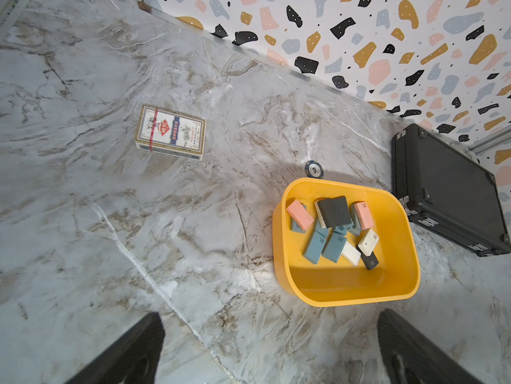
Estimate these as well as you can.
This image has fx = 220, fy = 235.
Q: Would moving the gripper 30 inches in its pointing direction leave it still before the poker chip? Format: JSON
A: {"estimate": false}
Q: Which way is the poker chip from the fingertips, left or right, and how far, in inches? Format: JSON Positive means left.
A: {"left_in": -3.2}
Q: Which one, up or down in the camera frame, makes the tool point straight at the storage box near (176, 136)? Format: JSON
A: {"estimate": "up"}
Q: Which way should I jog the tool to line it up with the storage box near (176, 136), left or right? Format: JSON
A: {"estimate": "left"}
